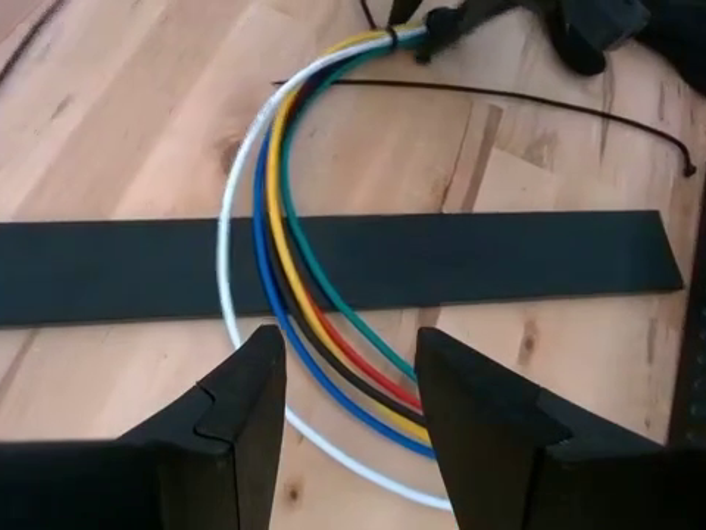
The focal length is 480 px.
Say whether the black strip near (x=11, y=274) is less than 10 centimeters from the pincer tips.
Answer:
no
